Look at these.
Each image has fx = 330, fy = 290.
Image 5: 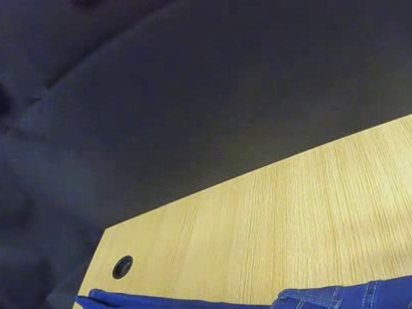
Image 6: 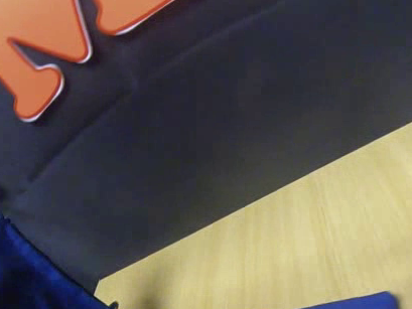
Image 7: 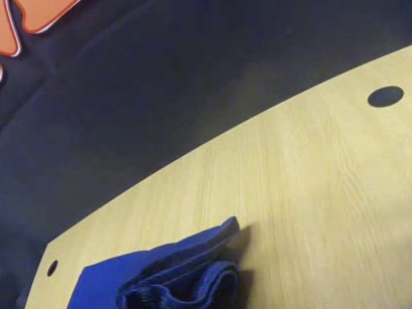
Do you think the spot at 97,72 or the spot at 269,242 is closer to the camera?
The spot at 269,242.
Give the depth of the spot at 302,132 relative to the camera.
43.1 centimetres.
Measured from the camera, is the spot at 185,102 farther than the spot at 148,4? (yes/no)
Yes.
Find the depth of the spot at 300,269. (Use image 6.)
37.3 centimetres.
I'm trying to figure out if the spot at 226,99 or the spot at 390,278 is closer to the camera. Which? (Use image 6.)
The spot at 390,278.
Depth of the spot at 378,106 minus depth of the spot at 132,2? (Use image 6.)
6.3 centimetres.
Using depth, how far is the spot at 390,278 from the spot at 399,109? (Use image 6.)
29.3 centimetres.
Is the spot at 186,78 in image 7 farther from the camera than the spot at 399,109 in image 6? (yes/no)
Yes.
